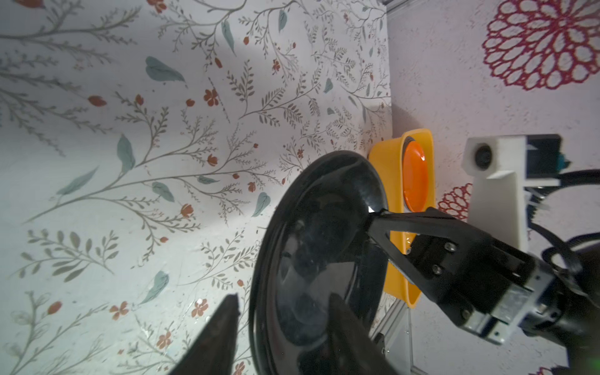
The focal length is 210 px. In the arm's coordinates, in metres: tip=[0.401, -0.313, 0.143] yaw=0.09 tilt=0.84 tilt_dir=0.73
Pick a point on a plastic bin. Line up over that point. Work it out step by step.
Plastic bin: pixel (386, 152)
Where the gripper would land: (180, 243)
Offset right in the picture ≈ 0.369 m
Offset up in the picture ≈ 0.111 m
Picture right, in the arm's axes = (cos(yaw), sin(yaw)) = (cos(0.09), sin(0.09)) = (0.996, 0.090)
Picture up, in the arm's axes = (-sin(yaw), cos(yaw)) = (-0.090, 0.996)
Move = offset right * picture right + offset up * picture up = 0.369 * (0.996, 0.090) + 0.111 * (-0.090, 0.996) = (0.358, 0.144) m
Target = tip + move = (0.401, -0.313) + (0.358, 0.144) = (0.759, -0.169) m
Distance to move = sqrt(0.358^2 + 0.144^2) = 0.386 m
Lined up to begin with (within 0.02 m)? 0.386 >= 0.02, so no
